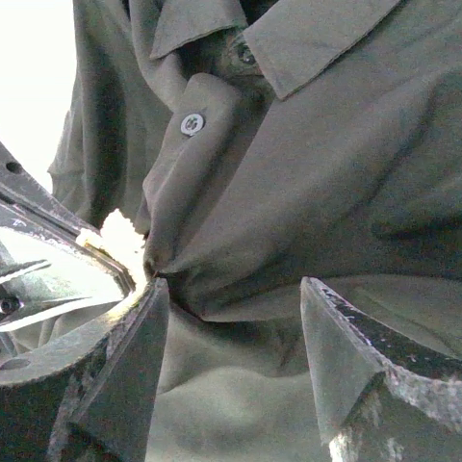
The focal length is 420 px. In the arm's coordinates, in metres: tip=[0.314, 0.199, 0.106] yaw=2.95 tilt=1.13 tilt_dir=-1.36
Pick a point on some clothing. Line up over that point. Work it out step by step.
Clothing: pixel (406, 167)
Spot straight below the gripper: (350, 284)
Offset right in the picture: about 0.035 m
Offset up in the picture: about 0.055 m
Picture right, in the arm's axes = (cos(yaw), sin(yaw)) = (cos(2.95), sin(2.95)) = (-0.982, 0.190)
Picture up, in the arm's axes = (-sin(yaw), cos(yaw)) = (-0.190, -0.982)
Move = offset right * picture right + offset up * picture up = 0.035 * (-0.982, 0.190) + 0.055 * (-0.190, -0.982) = (-0.045, -0.047) m
Target = tip + move = (0.314, 0.199) + (-0.045, -0.047) = (0.269, 0.152) m
Distance to move = sqrt((-0.045)^2 + (-0.047)^2) = 0.065 m
Lined up already (within 0.02 m)? 0.065 >= 0.02, so no
